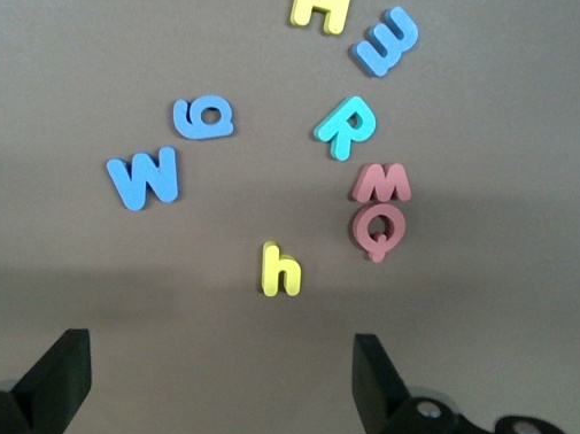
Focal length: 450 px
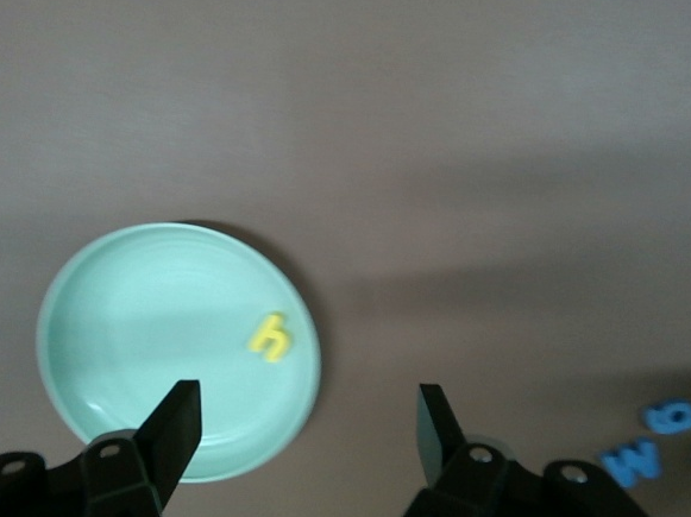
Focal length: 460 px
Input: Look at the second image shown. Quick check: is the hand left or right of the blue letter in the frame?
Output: Left.
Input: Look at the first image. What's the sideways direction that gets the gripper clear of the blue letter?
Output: Right.
